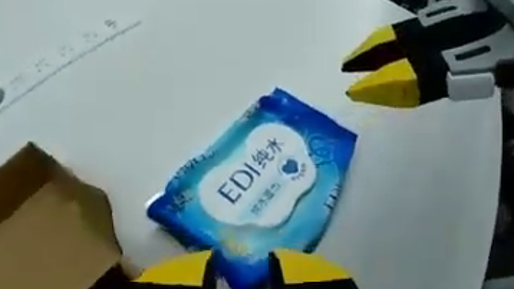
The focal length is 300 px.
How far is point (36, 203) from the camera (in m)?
0.207
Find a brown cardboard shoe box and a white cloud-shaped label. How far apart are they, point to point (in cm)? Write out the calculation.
Brown cardboard shoe box: pixel (25, 220), depth ≈ 19.2 cm
White cloud-shaped label: pixel (257, 186), depth ≈ 23.8 cm
Offset in the image plane ≈ 19.4 cm
Depth offset = 23.8 - 19.2 = 4.6 cm
Straight-line distance = sqrt(offset in the image plane^2 + depth offset^2) = sqrt(19.4^2 + 4.6^2) = 19.9 cm
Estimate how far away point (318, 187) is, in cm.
24.5
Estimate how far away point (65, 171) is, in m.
0.165
